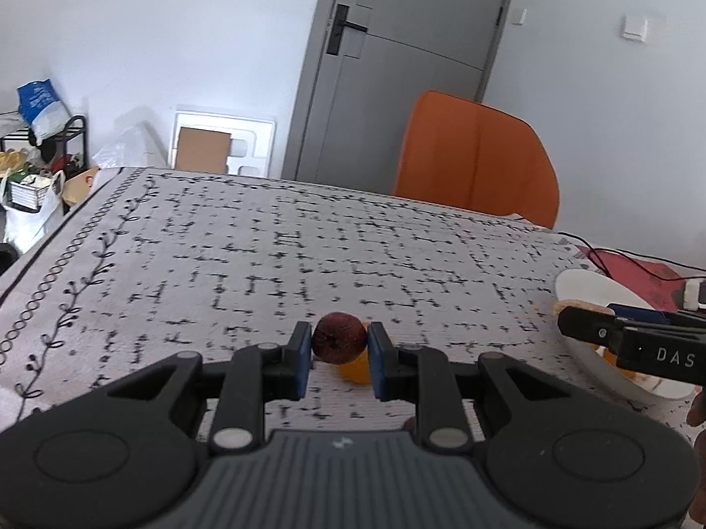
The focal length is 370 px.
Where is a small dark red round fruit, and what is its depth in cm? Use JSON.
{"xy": [340, 336], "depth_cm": 13.5}
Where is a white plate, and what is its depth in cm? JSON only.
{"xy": [591, 287], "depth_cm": 35.3}
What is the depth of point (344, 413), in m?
0.196
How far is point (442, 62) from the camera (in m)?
1.510
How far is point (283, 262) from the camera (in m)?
0.309
